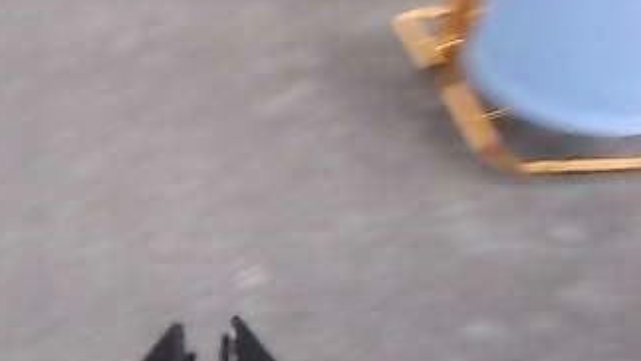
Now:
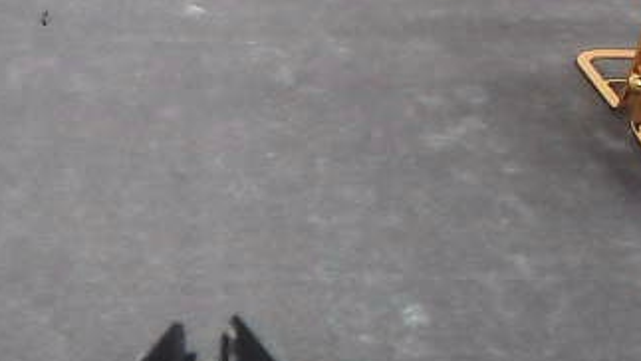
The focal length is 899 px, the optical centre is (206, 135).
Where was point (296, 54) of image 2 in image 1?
[138, 22]
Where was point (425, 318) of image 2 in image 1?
[263, 278]
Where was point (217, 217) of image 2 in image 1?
[65, 192]
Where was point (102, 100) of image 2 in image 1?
out of view
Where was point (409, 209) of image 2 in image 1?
[247, 173]
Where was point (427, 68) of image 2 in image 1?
[262, 33]
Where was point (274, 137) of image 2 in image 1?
[119, 109]
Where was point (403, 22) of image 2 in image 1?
out of view
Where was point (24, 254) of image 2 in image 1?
out of view
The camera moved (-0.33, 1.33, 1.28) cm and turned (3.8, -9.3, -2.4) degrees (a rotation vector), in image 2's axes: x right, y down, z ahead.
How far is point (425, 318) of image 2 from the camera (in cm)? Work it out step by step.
Match in image 1: (263, 278)
Lens distortion: small
With the camera's turn undone = (263, 278) rotated by (-3.8, 9.3, 2.4) degrees = (407, 350)
Disparity in y = 350 - 318 = 32 px
Pixels from centre = 350 - 135 = 215 px
Depth = (focal length · move down - pixels from centre · move ahead) / disparity = (899 · 1.33 - 215 · 1.28) / 32 = (1195.67 - 275.2) / 32 = 920.47 / 32 = 28.8 cm
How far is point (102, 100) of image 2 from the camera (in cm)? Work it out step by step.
Match in image 1: out of view, so can't triangulate
Depth ≈ 39.5 cm
